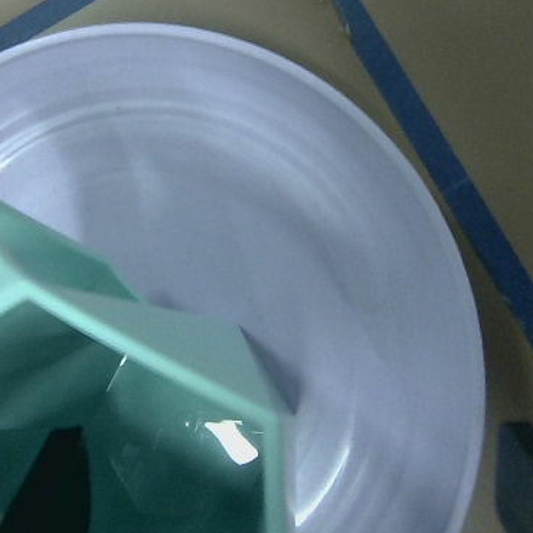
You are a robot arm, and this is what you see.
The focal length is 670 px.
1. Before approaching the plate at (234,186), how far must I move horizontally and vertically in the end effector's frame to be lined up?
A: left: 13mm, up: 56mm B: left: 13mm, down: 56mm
A
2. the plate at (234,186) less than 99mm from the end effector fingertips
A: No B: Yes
B
